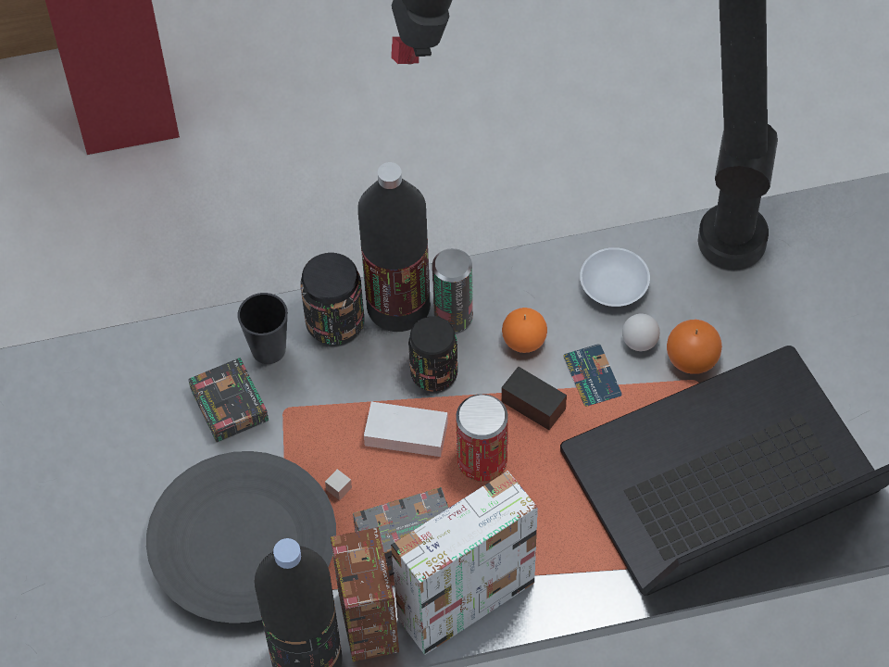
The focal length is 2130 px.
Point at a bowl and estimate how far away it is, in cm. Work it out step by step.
Location: (615, 277)
Opposite edges: (580, 276), (649, 276)
Size in pixels = 649 - 580 = 69 px
Physical size: about 9.5 cm
Distance from the camera = focal length * physical size / size in pixels = 2130 * 9.5 / 69 = 293.3 cm
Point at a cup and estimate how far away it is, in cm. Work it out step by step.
Location: (264, 326)
Opposite edges: (262, 293), (262, 362)
Size in pixels = 362 - 293 = 69 px
Physical size: about 9.6 cm
Distance from the camera = focal length * physical size / size in pixels = 2130 * 9.6 / 69 = 296.3 cm
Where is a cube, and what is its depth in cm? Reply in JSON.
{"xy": [338, 484], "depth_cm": 276.2}
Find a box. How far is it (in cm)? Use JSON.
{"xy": [465, 561], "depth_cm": 251.6}
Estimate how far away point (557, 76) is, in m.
4.217
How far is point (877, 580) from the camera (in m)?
3.638
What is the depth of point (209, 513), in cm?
276.5
